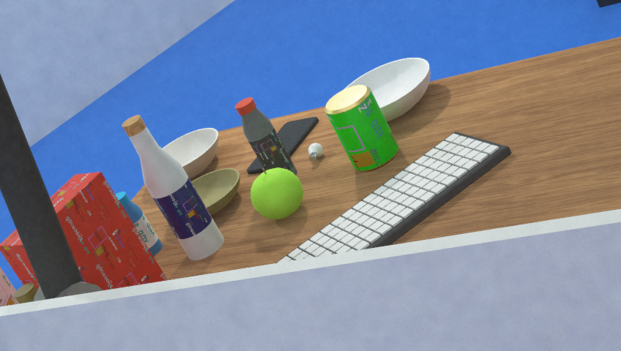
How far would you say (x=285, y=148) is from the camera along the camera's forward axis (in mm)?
2119

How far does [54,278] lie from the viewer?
61.48 inches

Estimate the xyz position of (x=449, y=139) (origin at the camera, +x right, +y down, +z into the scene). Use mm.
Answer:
(197, -51, 1854)

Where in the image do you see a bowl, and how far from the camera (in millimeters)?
(194, 150), 2282 millimeters

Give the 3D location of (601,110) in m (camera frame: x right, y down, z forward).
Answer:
(0.392, -0.087, 1.757)

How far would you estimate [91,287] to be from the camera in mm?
1577

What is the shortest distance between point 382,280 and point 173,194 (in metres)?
0.692

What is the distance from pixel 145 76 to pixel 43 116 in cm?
46.5

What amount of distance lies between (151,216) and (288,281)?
2.919 ft

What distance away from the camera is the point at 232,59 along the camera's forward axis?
5.278 metres

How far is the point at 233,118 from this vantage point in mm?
4701

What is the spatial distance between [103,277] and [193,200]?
18.0 cm

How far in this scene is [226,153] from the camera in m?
2.238

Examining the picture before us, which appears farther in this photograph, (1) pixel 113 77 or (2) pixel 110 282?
(1) pixel 113 77

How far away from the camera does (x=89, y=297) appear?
145.5cm

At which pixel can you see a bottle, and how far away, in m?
[263, 137], 1.990 m

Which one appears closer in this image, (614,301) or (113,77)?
(614,301)

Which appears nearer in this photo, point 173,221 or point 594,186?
point 594,186

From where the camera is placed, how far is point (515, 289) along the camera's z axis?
119.1cm
